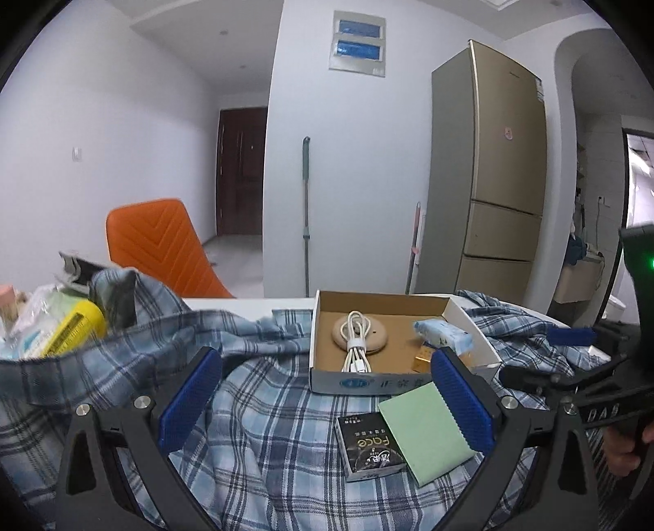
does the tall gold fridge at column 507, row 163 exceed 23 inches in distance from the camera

yes

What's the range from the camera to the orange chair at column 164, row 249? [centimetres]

I'd say 71.6 centimetres.

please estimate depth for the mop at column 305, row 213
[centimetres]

It's about 135.2 centimetres away.

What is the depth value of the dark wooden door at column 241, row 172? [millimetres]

Looks like 3549 millimetres.

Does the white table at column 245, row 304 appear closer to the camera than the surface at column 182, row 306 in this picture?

no

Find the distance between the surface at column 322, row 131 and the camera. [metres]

About 1.210 metres from the camera.

